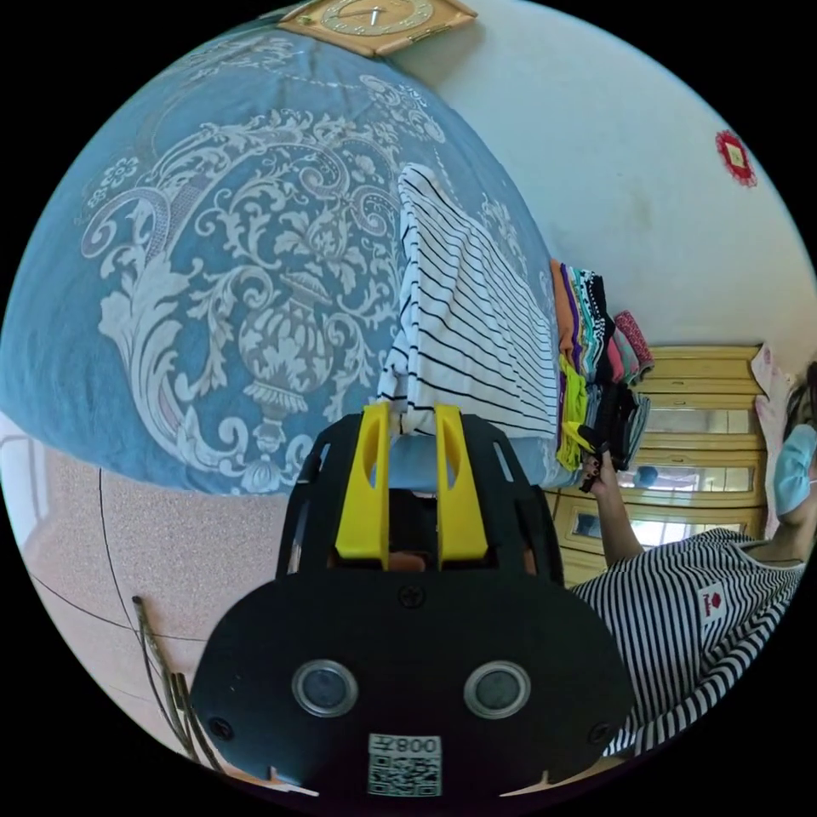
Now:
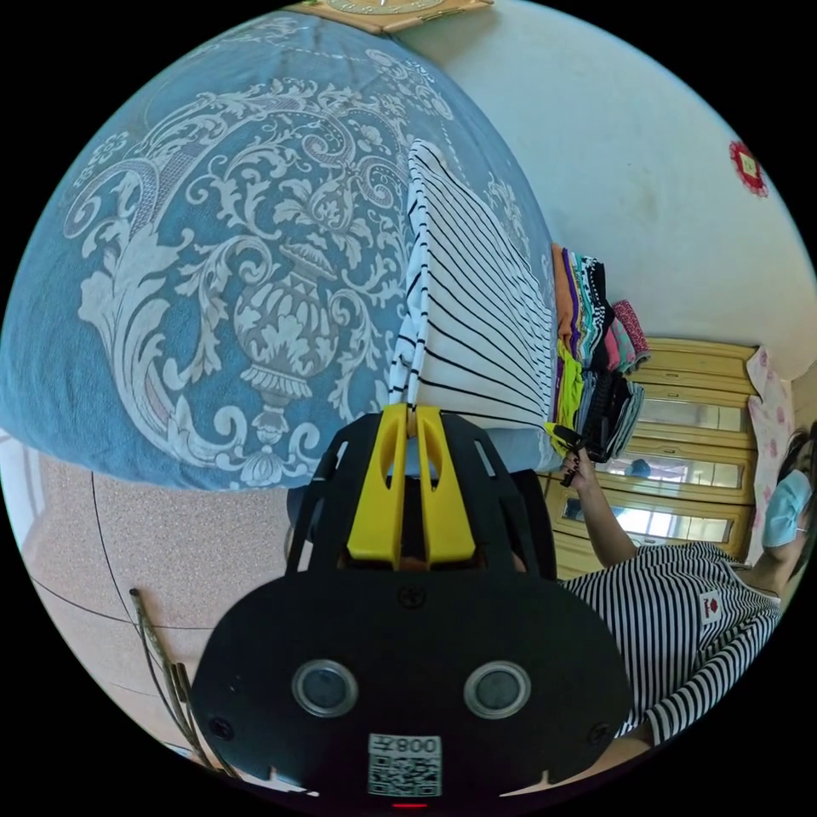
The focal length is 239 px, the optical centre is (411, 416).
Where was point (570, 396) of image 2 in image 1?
[574, 410]
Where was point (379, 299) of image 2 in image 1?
[373, 321]
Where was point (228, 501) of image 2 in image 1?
[234, 516]
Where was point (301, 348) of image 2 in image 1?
[299, 367]
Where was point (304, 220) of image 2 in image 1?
[302, 250]
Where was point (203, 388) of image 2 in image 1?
[210, 400]
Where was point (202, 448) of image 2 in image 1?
[208, 455]
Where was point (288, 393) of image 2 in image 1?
[286, 407]
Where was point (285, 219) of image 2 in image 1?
[285, 249]
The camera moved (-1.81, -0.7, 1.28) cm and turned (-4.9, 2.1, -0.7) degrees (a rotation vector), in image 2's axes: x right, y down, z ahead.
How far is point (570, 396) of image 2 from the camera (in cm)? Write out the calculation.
Match in image 1: (574, 410)
Lens distortion: too large to triangulate
Estimated depth ≈ 92.6 cm
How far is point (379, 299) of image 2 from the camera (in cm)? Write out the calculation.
Match in image 1: (373, 321)
Lens distortion: too large to triangulate
Estimated depth ≈ 22.9 cm
